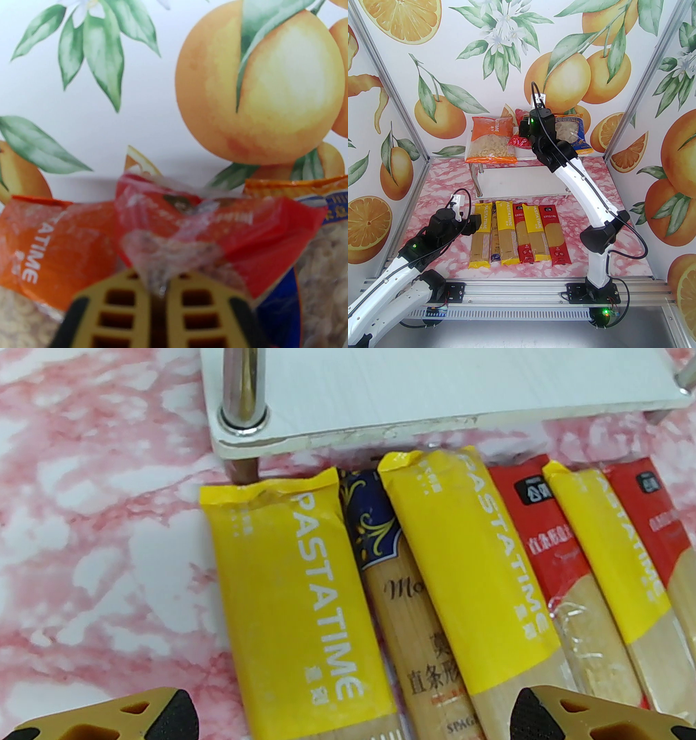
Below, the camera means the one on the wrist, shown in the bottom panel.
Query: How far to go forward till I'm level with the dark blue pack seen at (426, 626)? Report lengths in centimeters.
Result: The axial distance from the jaws to the dark blue pack seen at (426, 626) is 13.3 cm.
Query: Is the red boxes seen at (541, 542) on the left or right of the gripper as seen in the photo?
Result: Aligning the TCP with the red boxes seen at (541, 542) requires a shift to the right.
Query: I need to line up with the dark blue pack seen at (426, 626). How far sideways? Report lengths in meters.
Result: The side offset from the fingertips to the dark blue pack seen at (426, 626) works out to 0.055 m to the right.
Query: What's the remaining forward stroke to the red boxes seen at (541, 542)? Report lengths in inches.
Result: In the gripper's forward direction, the gap from the tips to the red boxes seen at (541, 542) measures 7.4 in.
